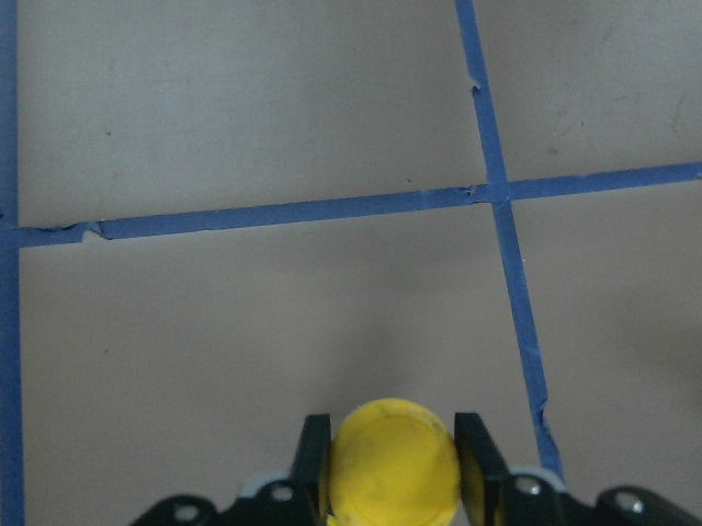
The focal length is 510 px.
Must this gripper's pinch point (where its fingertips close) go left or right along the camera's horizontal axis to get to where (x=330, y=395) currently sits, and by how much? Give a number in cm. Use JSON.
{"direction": "left", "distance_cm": 2.2}

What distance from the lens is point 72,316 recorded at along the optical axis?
0.777ft

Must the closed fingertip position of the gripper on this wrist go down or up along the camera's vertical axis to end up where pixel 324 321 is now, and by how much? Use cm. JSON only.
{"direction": "up", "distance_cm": 3.0}

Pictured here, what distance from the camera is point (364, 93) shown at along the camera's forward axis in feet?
0.880

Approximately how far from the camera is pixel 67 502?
222 millimetres

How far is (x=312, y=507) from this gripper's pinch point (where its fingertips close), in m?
0.055

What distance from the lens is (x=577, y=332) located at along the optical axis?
252mm

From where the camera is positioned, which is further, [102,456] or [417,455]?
[102,456]

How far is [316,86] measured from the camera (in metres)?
0.267

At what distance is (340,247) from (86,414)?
139mm

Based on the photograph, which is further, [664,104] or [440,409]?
[664,104]

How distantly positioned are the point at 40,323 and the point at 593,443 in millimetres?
266

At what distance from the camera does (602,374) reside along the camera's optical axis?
24.8 cm

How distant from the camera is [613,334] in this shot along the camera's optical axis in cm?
25.3

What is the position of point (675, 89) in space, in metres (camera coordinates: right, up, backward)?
(0.179, 0.097, -0.281)

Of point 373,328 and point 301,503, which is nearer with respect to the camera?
point 301,503

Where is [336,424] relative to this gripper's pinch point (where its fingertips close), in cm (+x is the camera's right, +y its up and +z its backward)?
(-2.0, -1.7, -7.6)

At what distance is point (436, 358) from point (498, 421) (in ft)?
0.135

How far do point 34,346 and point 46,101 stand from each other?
0.402 feet

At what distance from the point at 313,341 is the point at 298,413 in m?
0.034

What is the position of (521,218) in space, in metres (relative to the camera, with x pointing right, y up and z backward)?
(0.086, 0.023, -0.261)

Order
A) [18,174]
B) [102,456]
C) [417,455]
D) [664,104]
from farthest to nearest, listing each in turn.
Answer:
[664,104], [18,174], [102,456], [417,455]

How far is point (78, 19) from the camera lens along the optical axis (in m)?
0.266

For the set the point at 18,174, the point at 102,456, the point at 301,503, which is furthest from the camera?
the point at 18,174

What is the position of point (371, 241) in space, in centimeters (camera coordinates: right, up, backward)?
(0.9, 1.1, -25.3)

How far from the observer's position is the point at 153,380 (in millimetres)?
234

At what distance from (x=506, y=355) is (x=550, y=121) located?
127mm
